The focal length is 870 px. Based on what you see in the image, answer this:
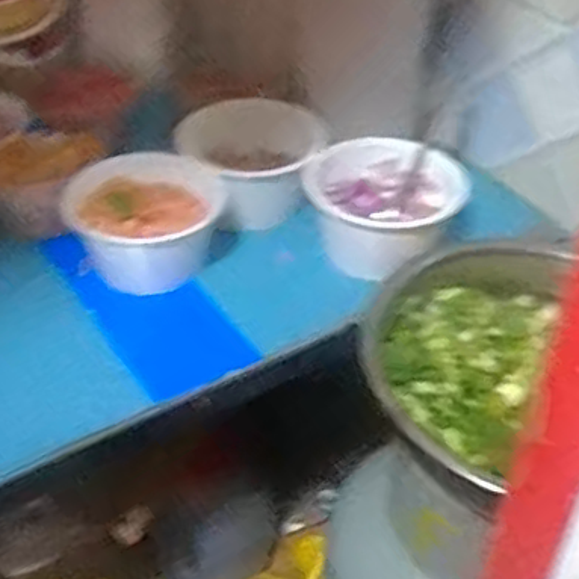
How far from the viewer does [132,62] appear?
4.064 ft

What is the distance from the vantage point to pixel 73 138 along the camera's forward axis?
1.083 metres

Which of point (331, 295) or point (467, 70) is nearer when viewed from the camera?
point (331, 295)

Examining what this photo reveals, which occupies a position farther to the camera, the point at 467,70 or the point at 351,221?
the point at 467,70

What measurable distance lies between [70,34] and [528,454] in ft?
3.282

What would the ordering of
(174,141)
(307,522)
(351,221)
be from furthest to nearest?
(307,522) → (174,141) → (351,221)

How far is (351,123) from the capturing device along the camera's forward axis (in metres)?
1.216

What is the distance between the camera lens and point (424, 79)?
1.157 metres

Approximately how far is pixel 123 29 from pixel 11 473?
0.702m

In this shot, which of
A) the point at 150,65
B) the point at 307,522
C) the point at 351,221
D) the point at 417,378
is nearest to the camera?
the point at 417,378

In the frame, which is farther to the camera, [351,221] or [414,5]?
[414,5]

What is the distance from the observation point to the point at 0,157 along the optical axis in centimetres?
103.5

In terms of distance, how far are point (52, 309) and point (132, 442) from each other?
0.175m

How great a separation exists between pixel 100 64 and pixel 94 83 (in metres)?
0.029

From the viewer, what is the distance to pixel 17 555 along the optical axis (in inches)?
38.48

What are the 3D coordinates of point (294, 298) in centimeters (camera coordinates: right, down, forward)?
(0.5, 1.0, 101.2)

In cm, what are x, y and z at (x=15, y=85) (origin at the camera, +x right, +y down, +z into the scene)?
(-38.4, -28.7, 119.2)

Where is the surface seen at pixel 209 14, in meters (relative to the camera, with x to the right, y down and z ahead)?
(-0.115, -0.395, 1.230)

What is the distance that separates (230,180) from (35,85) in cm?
39.2

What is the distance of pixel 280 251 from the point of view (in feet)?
3.327

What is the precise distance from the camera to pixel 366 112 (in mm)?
1215

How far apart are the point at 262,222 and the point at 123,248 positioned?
0.177 metres

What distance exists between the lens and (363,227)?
0.987 m
